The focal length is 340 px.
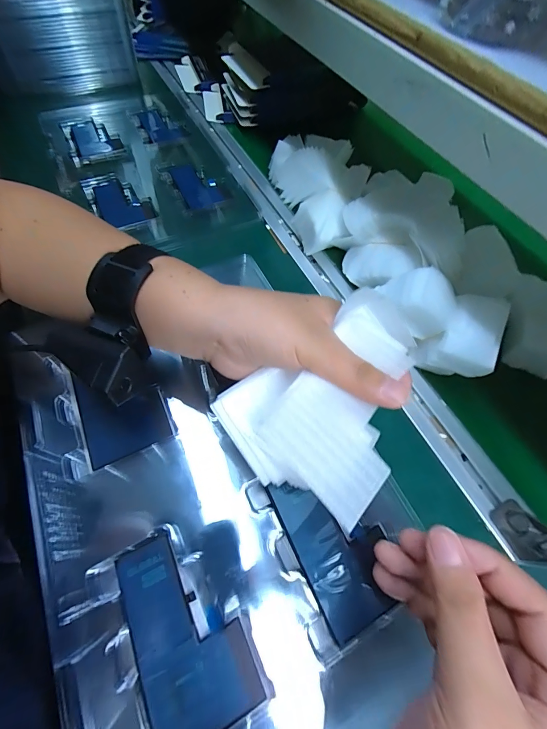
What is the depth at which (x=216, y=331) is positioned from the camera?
192 mm

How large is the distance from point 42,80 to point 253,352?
65.5 cm

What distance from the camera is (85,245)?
0.732 feet

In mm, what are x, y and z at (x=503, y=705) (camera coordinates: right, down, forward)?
(84, 123, 153)

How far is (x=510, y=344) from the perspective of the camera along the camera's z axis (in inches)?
14.35

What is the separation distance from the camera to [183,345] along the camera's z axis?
0.211m

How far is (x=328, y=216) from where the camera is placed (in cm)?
37.8

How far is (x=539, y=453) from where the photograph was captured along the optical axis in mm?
635

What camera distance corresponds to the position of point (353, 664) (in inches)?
10.38

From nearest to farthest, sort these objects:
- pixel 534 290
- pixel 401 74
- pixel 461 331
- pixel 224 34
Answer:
pixel 401 74
pixel 461 331
pixel 534 290
pixel 224 34

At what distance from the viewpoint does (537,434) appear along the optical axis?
0.638 metres

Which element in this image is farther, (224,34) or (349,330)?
(224,34)

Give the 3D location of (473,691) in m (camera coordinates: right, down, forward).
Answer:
(0.075, 0.120, 0.155)

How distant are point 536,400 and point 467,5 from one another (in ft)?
2.063

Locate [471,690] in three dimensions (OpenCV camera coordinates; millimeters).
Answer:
(74, 120, 155)

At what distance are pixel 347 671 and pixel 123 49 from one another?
841 mm

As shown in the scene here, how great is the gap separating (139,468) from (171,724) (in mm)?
138

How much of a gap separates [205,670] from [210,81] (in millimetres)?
758

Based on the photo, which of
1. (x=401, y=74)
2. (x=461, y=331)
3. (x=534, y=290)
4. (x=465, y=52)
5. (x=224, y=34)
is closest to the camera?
(x=465, y=52)

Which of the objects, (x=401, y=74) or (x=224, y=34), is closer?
(x=401, y=74)

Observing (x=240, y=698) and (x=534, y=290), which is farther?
(x=534, y=290)

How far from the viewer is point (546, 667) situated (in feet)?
0.534

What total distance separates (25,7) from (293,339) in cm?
64.7
